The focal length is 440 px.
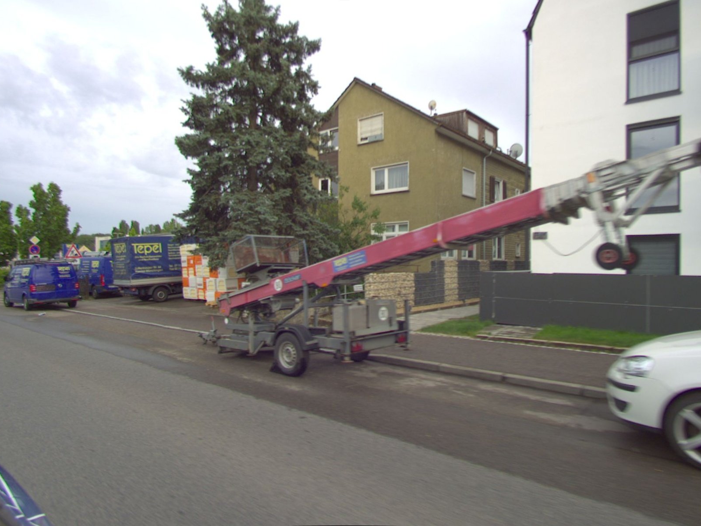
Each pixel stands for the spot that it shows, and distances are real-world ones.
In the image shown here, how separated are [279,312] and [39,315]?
14.8m

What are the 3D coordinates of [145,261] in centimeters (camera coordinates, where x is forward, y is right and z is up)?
(1970, -927, 10)

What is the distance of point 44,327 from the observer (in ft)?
43.5

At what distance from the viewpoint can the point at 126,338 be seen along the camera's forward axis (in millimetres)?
10484

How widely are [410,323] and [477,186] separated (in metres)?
18.5

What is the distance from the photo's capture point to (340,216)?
21.1 metres

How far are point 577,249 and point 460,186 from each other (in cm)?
1072

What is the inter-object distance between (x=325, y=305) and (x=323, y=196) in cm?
909

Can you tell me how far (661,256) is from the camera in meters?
11.0

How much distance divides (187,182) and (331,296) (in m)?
9.60

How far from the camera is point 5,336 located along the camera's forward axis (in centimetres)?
1121

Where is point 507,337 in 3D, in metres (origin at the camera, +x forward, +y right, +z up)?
(8.51, 3.05, -1.41)

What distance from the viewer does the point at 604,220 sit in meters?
4.16

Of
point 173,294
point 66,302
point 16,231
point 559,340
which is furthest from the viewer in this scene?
point 16,231

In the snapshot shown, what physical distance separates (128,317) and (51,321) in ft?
8.10

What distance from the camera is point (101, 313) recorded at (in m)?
17.6

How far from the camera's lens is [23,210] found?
129 ft

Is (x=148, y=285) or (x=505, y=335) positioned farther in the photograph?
(x=148, y=285)

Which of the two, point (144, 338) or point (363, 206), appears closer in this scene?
point (144, 338)

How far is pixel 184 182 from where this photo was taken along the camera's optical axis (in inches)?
566

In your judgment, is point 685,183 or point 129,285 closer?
point 685,183

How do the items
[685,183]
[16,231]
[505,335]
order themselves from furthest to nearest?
[16,231]
[685,183]
[505,335]

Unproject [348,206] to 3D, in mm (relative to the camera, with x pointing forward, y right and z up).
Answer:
(23250, -95, 2924)
